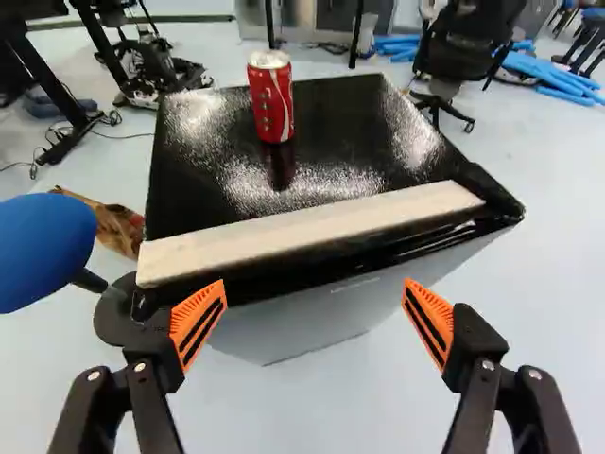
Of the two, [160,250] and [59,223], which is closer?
[160,250]

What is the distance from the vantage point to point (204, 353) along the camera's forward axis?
0.870 metres

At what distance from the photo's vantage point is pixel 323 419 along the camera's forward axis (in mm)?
781

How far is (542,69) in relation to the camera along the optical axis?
7.249 ft

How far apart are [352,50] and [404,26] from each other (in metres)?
0.776

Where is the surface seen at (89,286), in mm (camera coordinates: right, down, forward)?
(-676, 146, 667)

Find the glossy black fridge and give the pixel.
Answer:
(331, 131)

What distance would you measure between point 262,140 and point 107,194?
145.2 cm

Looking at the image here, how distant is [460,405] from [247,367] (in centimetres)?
93.1

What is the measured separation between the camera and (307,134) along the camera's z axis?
0.375 meters

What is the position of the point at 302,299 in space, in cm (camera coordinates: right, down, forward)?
(-1.1, 7.8, 28.4)

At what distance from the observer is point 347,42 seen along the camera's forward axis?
249.7cm

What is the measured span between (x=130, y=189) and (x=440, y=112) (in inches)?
94.45

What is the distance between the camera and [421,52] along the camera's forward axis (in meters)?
1.534

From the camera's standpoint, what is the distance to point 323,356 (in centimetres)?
89.2

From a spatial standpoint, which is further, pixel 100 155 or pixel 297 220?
pixel 100 155

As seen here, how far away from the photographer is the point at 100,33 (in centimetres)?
147.2

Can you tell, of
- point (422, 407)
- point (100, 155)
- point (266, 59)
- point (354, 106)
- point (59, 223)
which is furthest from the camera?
point (100, 155)
